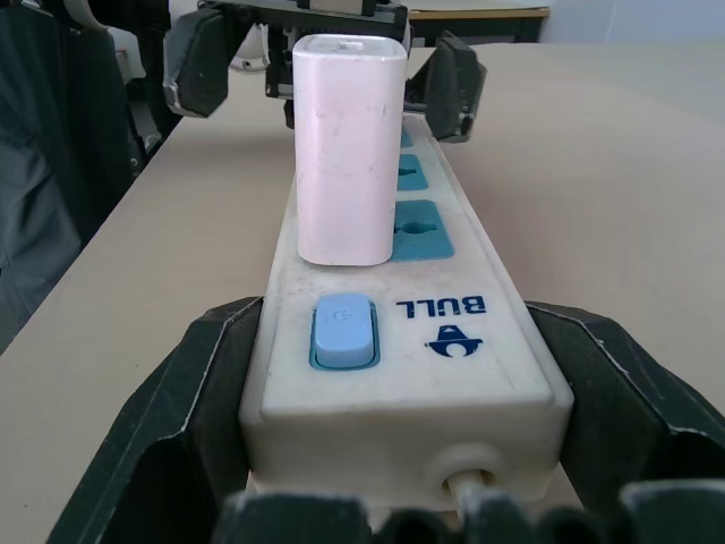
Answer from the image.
Query: Jaw opening for the switch?
Result: 0.4 inches
Query: how far is it the switch near (343, 337) to the power strip near (457, 390)
Result: 0.8 inches
